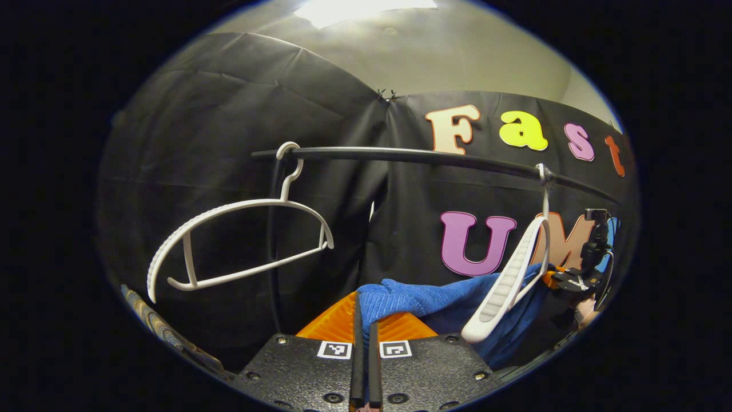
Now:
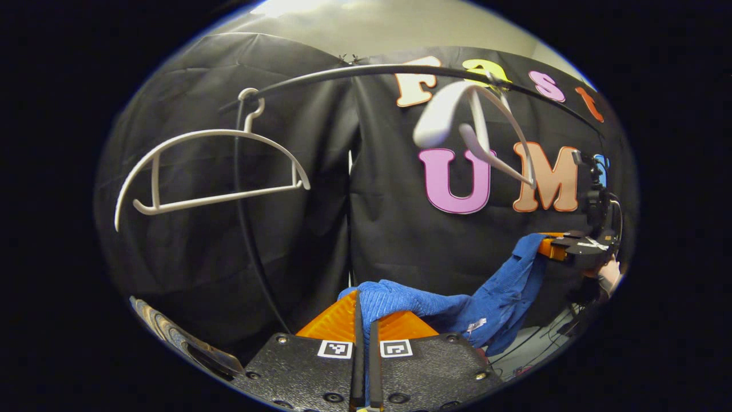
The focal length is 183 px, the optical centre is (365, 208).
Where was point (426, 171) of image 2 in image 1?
[445, 233]
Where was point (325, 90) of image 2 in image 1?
[359, 130]
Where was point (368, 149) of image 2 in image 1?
[392, 202]
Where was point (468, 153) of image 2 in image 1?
[489, 221]
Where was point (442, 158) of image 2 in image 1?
[463, 223]
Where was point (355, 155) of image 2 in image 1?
[378, 205]
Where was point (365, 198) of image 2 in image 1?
[380, 248]
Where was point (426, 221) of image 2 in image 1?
[435, 279]
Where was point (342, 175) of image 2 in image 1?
[362, 224]
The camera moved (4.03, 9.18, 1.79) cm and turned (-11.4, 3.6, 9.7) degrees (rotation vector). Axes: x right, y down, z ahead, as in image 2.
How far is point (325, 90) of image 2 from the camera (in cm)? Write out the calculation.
Same point in image 1: (359, 130)
Lens distortion: too large to triangulate
Estimated depth ≈ 72.1 cm
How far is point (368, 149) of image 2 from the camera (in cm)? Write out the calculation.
Same point in image 1: (392, 202)
Lens distortion: too large to triangulate
Estimated depth ≈ 88.3 cm
